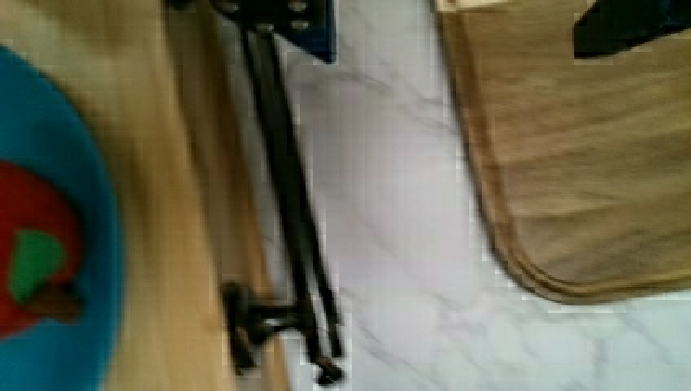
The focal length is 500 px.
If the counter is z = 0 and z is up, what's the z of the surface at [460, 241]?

0.0 inches

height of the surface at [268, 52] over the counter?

3.4 inches

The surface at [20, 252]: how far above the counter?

7.6 inches

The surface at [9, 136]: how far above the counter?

5.1 inches

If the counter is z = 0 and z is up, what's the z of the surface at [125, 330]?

5.1 inches

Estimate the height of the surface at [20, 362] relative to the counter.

5.3 inches

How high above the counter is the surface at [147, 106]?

5.1 inches

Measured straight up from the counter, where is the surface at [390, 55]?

0.0 inches

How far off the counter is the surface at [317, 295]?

3.5 inches

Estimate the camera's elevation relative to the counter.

14.8 inches

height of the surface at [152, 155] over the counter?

5.1 inches

